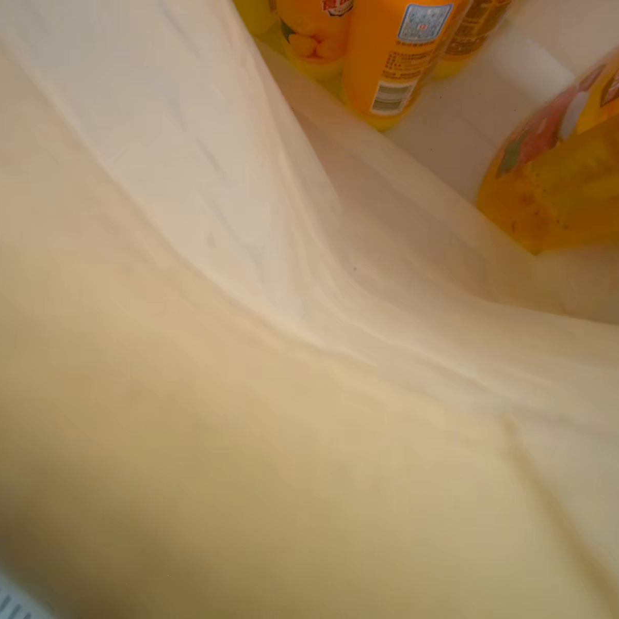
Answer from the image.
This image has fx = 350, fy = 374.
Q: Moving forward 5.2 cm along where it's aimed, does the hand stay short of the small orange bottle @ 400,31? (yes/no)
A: yes
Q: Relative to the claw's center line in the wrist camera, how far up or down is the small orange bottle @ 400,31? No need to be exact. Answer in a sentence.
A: I'd say 12 cm up.
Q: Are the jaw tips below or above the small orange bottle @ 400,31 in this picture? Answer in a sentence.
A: In the picture, the jaw tips are below the small orange bottle @ 400,31.
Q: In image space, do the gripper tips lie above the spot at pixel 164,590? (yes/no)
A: Yes.
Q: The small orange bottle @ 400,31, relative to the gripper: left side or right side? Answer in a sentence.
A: Pretty sure it's right.
